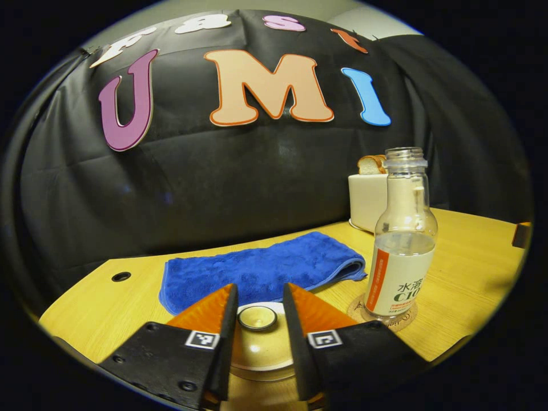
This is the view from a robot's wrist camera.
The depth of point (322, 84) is 43.7 centimetres.
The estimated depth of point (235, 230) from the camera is 47.4 centimetres.
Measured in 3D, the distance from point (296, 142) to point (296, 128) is 4.6 centimetres.
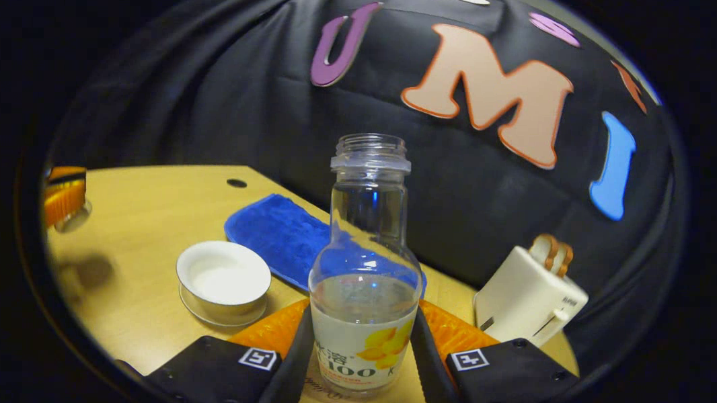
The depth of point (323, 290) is 8.8 centimetres.
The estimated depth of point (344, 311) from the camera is 8.1 centimetres.
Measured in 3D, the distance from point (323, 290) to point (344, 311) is 1.5 centimetres.
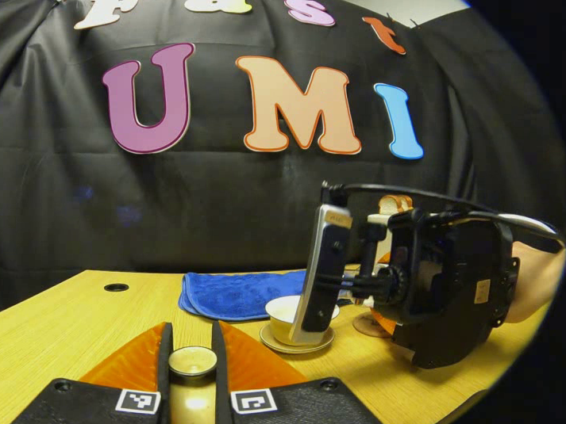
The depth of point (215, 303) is 36.0 centimetres.
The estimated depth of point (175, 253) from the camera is 58.2 centimetres.
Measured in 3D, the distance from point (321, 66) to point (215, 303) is 77.2 centimetres.
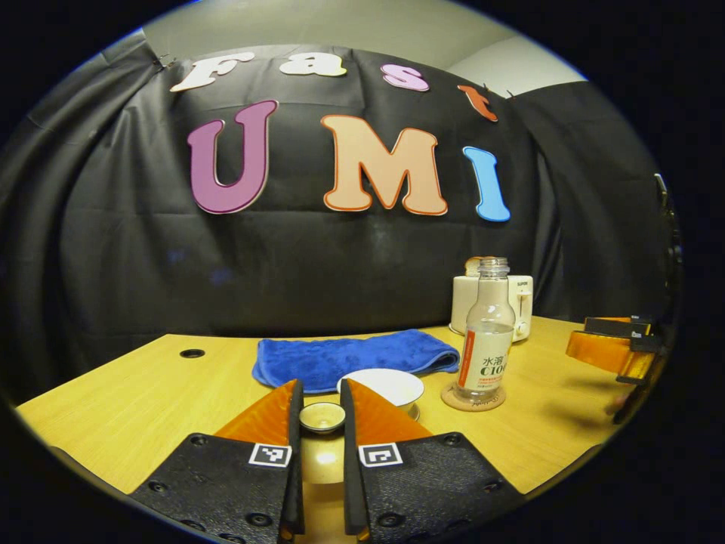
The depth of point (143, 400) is 16.2 centimetres.
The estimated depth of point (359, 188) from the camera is 54.7 centimetres.
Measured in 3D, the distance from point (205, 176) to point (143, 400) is 55.4 centimetres.
